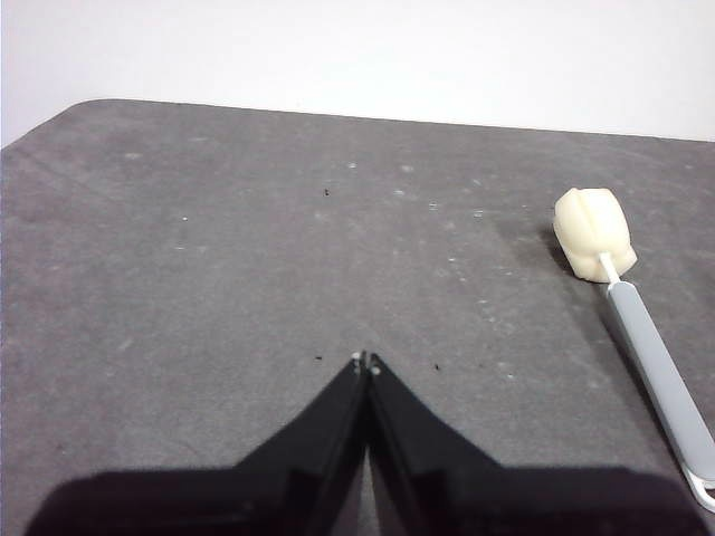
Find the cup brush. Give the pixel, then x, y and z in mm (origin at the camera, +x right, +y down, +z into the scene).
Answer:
(637,325), at (175, 37, 330)

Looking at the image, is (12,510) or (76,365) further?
(76,365)

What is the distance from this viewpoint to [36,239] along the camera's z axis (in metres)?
0.394

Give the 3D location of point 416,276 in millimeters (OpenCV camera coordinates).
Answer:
(39, 6, 398)

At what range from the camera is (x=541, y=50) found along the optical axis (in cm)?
70.5

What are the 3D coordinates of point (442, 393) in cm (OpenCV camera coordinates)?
(4.4, 7.2, 29.2)

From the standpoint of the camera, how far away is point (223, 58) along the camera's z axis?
0.693 metres

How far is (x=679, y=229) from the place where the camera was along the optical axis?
1.696ft

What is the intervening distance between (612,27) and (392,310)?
22.97 inches

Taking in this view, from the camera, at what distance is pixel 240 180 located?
52.3 cm

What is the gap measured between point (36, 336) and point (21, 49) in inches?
22.22

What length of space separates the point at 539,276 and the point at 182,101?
56.1 cm

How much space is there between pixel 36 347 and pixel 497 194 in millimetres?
437

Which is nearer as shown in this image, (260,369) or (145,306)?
(260,369)

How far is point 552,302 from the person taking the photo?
15.11 inches

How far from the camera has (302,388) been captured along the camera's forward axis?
287 mm

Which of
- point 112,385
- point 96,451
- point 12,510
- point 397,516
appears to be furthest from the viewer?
point 112,385

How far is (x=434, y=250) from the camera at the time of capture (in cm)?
43.3
